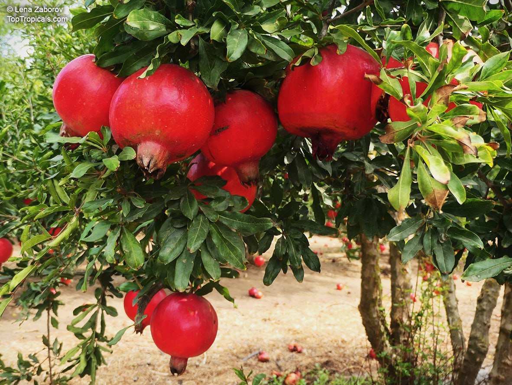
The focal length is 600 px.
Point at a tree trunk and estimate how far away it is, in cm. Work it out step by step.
Pixel: (400, 304)
Opposite edges: (393, 243), (404, 361)
Apparent size = sqrt((404 - 393)**2 + (361 - 243)**2) = 119 px
True size ~ 42.0 cm
Depth = focal length * true size / apparent size = 600 * 42.0 / 119 = 211.8 cm
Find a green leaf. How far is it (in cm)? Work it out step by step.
Pixel: (402, 186)
Opposite edges: (396, 210), (409, 148)
Apparent size = sqrt((409 - 396)**2 + (210 - 148)**2) = 63 px
True size ~ 5.9 cm
Depth = focal length * true size / apparent size = 600 * 5.9 / 63 = 56.2 cm
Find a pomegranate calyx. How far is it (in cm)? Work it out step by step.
Pixel: (152, 159)
Opposite edges: (145, 141), (160, 178)
Apparent size = sqrt((160 - 145)**2 + (178 - 141)**2) = 40 px
True size ~ 4.3 cm
Depth = focal length * true size / apparent size = 600 * 4.3 / 40 = 64.5 cm
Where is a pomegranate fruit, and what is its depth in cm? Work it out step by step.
Pixel: (162, 116)
Opposite edges: (137, 162), (193, 74)
Apparent size = sqrt((193 - 137)**2 + (162 - 74)**2) = 104 px
True size ~ 11.0 cm
Depth = focal length * true size / apparent size = 600 * 11.0 / 104 = 63.5 cm
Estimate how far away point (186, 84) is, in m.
0.646
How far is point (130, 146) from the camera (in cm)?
65.7
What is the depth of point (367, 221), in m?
1.060
